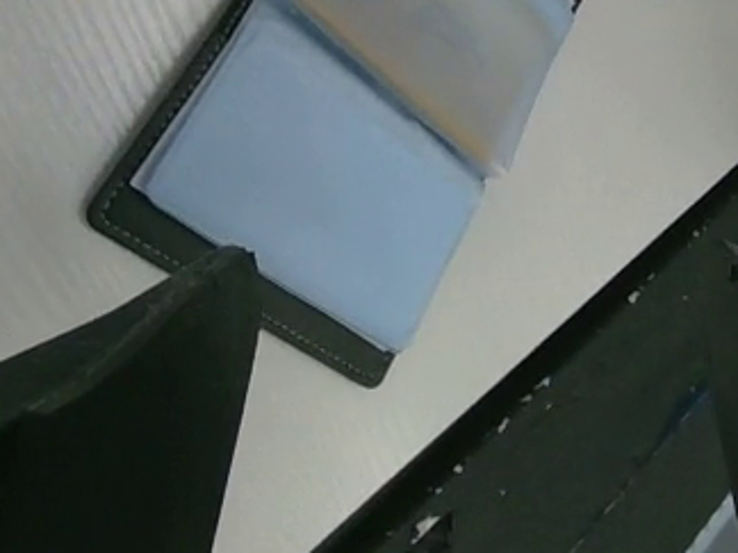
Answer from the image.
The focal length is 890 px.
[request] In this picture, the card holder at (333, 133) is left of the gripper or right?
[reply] Left
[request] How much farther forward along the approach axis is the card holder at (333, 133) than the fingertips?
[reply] 0.08 m
